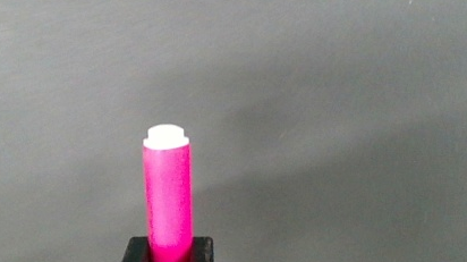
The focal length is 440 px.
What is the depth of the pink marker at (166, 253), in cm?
15.1
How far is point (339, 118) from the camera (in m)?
0.232
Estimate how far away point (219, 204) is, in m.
0.238
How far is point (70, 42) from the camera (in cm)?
22.0
